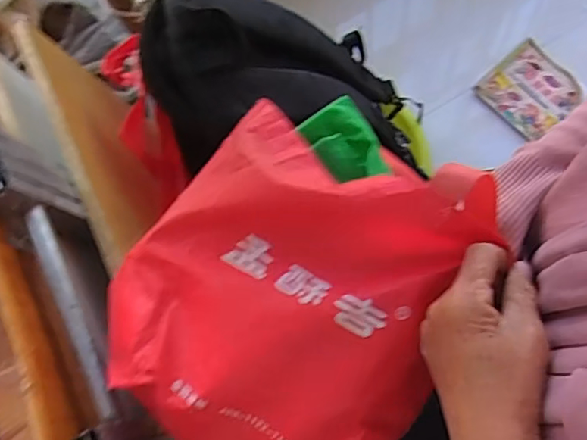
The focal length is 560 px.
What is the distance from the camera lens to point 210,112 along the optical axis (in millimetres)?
573

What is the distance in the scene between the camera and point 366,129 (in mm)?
497

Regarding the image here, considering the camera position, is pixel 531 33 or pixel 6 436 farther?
pixel 531 33

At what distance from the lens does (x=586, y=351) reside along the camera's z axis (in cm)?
28.3

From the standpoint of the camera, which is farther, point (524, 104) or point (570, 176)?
point (524, 104)

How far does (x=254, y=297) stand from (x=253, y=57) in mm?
315

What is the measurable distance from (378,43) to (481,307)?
136.2cm

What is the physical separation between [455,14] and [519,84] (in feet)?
2.216

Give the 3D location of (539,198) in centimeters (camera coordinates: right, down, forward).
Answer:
(16.6, -1.5, 36.4)

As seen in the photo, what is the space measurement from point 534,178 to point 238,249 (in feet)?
0.694

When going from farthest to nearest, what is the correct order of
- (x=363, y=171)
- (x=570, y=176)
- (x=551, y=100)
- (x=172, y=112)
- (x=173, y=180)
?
(x=551, y=100), (x=173, y=180), (x=172, y=112), (x=363, y=171), (x=570, y=176)

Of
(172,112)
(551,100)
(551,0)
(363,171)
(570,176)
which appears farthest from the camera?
(551,0)

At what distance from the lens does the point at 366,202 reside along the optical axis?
35.1cm

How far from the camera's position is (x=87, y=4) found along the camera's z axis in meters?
0.874

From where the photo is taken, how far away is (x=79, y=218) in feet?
1.746

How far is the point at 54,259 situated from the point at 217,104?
21.3 centimetres

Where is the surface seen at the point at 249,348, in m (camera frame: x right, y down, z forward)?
(-0.029, 0.086, 0.369)

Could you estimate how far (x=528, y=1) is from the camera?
169.2cm

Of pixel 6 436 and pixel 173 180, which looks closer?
pixel 6 436

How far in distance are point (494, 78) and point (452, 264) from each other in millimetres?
786

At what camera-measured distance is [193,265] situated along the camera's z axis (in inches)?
15.83

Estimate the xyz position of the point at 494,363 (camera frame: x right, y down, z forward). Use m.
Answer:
(0.111, 0.079, 0.295)

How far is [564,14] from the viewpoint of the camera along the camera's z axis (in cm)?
179.9
